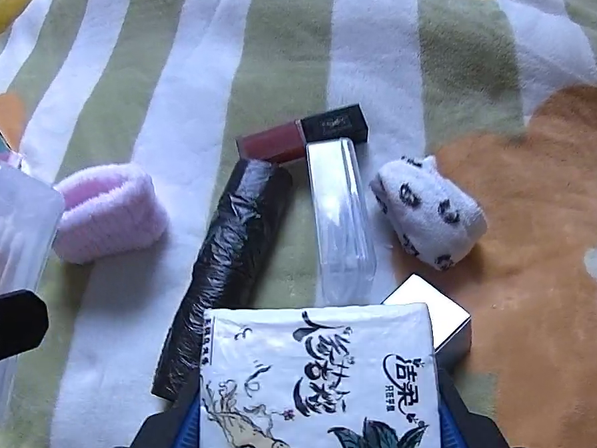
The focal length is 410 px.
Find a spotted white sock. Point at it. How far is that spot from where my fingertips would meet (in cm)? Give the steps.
Where the fingertips would meet: pixel (320, 386), depth ≈ 12.9 cm
Spotted white sock: pixel (426, 212), depth ≈ 20.6 cm
Ahead = object depth − fingertip depth = 20.6 − 12.9 = 7.7 cm
Right of the fingertips ≈ 5.6 cm
Down from the fingertips ≈ -6.8 cm
Total distance = √(ahead² + right² + down²) = √(7.7² + 5.6² + (-6.8)²) = 11.7 cm
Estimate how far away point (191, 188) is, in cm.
25.6
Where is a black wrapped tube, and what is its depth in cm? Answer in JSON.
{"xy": [229, 265], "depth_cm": 21.9}
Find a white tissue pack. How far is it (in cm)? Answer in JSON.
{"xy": [319, 391], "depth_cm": 9.8}
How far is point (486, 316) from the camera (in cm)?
20.6
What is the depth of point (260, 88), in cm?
27.4
